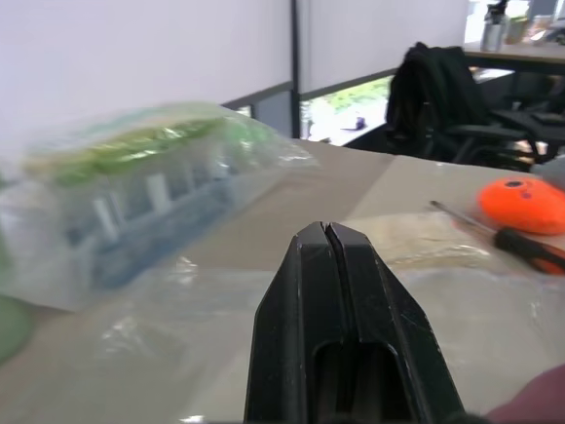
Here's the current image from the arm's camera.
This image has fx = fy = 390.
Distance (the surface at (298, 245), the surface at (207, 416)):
18.5 centimetres
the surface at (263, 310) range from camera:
6.8 centimetres
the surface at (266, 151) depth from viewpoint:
45.1 centimetres
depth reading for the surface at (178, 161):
37.8 centimetres
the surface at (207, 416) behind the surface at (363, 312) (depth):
15.5 centimetres
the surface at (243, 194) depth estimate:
42.8 centimetres
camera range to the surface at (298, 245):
7.8 centimetres
